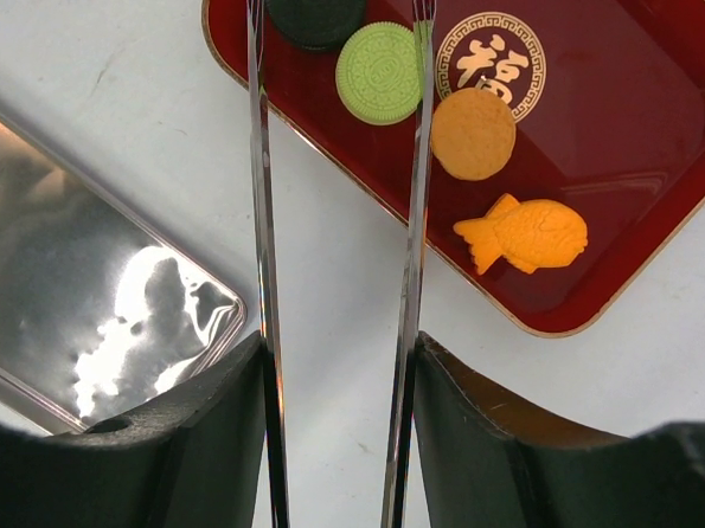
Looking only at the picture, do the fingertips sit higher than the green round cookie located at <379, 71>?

no

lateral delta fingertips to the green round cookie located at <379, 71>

right: 1.8 cm

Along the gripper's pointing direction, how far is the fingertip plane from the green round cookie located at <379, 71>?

~13.0 cm

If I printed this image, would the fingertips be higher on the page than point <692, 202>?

no

